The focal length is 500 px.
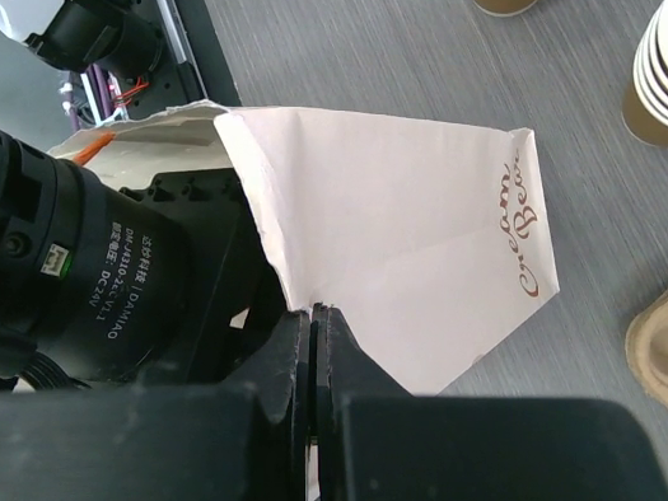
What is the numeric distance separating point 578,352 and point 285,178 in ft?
1.145

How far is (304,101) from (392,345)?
0.351 meters

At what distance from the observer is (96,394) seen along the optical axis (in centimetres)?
3.5

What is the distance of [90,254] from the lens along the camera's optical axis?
0.408ft

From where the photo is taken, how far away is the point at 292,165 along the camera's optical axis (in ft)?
0.477

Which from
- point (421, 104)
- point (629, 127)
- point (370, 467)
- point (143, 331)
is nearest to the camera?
point (370, 467)

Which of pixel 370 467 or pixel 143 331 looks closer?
pixel 370 467

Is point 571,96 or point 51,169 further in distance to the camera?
point 571,96

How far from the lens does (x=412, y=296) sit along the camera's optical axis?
186mm

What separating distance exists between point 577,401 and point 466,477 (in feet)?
0.034

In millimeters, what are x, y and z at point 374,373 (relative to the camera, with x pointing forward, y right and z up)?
(91, 7, -22)

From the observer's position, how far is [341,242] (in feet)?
0.522

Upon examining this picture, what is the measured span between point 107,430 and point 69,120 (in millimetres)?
615

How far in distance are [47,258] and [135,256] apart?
0.023m

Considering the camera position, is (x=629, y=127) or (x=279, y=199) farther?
(x=629, y=127)

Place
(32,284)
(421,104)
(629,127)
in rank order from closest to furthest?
(32,284) → (629,127) → (421,104)

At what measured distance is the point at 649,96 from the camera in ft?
0.990

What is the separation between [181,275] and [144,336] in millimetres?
20

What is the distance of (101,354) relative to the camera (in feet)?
0.441

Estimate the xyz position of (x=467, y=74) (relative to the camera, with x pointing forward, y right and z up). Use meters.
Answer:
(0.431, 0.115, 0.152)

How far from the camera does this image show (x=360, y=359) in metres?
0.099

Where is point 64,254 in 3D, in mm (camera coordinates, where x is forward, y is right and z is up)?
(120, -66, -1)

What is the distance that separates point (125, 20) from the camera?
0.450m
